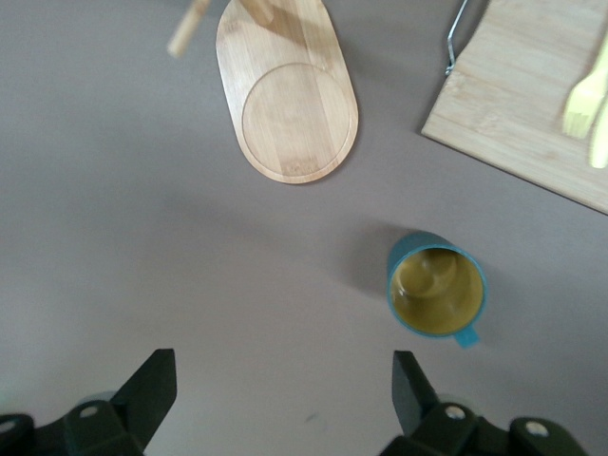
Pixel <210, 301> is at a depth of 46.0cm.
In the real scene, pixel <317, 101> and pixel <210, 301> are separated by 27.1cm, point to point.
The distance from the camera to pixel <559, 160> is 35.3cm.
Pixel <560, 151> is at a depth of 35.1cm.
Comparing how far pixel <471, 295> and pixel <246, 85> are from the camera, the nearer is pixel <471, 295>.
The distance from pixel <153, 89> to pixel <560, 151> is 44.5cm.
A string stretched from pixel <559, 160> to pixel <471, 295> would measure 16.0cm.
